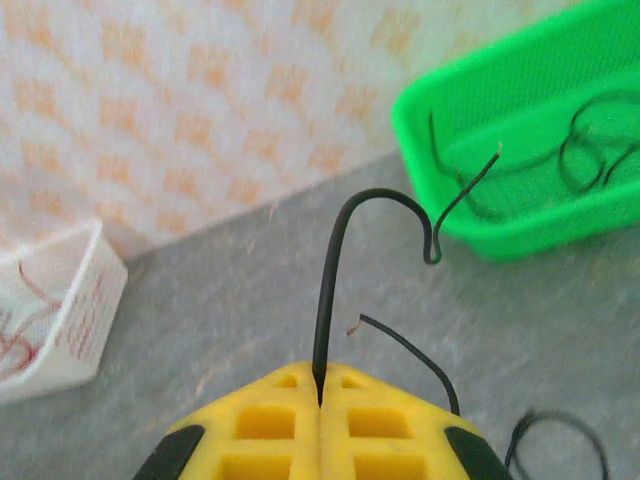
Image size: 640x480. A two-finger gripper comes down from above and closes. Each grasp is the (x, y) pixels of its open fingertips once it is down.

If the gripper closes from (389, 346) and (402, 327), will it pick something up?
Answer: Yes

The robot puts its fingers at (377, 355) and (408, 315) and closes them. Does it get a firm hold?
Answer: Yes

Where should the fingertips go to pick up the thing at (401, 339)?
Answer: [[385, 346], [401, 323]]

